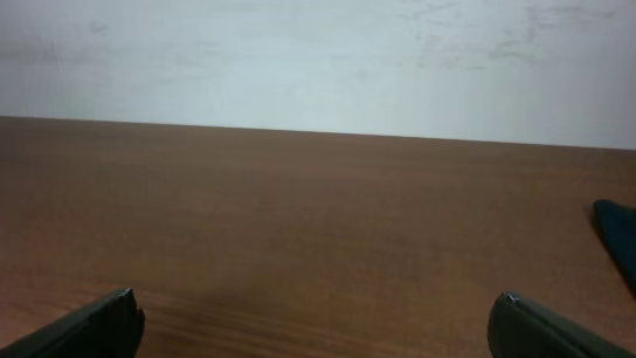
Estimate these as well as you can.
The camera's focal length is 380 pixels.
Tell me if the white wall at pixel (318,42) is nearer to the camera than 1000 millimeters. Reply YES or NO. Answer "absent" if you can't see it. YES
